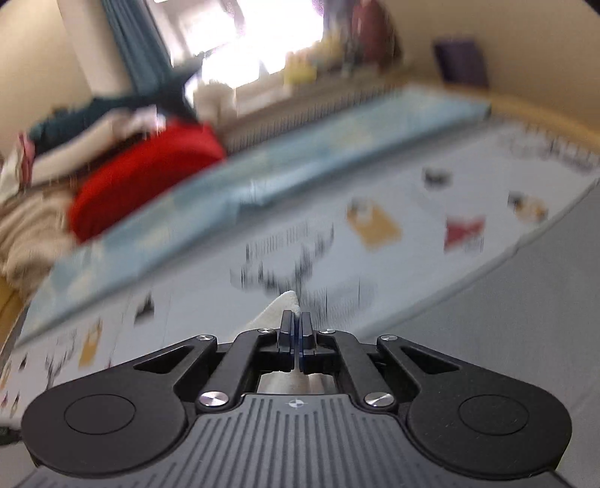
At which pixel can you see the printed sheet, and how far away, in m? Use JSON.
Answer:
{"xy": [412, 225], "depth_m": 0.407}

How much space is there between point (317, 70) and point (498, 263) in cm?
125.9

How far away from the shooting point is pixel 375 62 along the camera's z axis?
108.9 centimetres

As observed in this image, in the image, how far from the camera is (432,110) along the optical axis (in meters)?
0.70

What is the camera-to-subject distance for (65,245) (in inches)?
29.89

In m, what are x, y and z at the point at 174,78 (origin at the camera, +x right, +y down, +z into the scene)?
(-0.409, -0.586, 0.748)

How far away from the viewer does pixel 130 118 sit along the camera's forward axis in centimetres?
79.4

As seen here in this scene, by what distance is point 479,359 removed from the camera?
218mm

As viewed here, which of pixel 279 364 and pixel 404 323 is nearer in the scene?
pixel 279 364

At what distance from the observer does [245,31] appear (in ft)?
5.30

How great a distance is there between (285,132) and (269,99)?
24.5 cm

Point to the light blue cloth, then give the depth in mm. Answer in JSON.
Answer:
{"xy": [262, 165], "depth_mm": 765}

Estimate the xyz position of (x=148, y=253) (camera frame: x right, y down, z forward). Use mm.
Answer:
(-385, 3, 662)

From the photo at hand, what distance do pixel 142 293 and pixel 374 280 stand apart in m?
0.49

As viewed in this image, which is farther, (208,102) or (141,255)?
(208,102)

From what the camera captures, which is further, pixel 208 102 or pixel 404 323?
pixel 208 102

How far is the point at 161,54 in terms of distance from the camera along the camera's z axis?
1411 mm

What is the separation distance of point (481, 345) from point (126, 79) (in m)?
2.12

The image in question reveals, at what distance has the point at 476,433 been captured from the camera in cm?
4.0

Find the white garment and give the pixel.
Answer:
(275,309)
